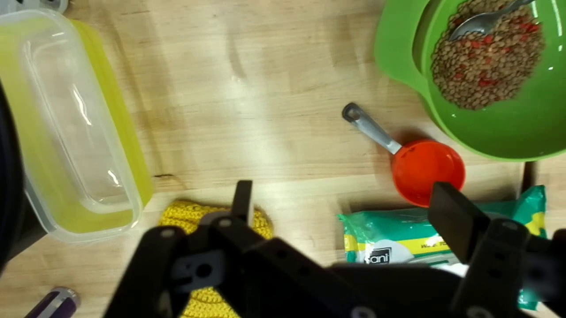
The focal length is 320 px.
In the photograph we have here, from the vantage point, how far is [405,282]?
9.0 cm

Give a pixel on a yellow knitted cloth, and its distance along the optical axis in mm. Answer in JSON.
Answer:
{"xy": [185, 213], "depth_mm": 408}

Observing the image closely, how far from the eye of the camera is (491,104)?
354 millimetres

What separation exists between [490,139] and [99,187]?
455 mm

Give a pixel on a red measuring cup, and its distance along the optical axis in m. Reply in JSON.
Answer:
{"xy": [429, 169], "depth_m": 0.381}

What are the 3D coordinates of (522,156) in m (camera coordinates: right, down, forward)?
(0.221, -0.003, 0.300)

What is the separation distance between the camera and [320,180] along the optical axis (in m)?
0.40

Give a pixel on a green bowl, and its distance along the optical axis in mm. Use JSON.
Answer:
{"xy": [517, 137], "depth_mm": 326}

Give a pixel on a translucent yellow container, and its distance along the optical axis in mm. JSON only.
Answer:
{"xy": [112, 114], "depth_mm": 332}

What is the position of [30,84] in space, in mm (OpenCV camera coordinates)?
(-285, -84, 366)

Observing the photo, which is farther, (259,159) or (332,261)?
(332,261)

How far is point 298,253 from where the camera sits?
3.62 inches

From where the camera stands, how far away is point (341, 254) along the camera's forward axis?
1.441 ft

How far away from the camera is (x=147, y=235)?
0.10 meters

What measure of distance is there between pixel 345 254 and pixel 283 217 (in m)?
0.10

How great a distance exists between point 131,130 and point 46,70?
0.12 m

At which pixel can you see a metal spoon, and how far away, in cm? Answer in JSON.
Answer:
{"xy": [475, 26], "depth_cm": 32.5}

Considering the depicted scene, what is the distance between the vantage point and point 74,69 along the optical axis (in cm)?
36.7

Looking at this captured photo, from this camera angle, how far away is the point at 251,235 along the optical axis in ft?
0.35

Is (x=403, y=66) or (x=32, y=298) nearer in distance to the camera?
(x=403, y=66)

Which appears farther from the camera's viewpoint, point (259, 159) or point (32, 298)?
point (32, 298)

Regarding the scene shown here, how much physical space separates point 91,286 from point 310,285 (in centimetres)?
51.1
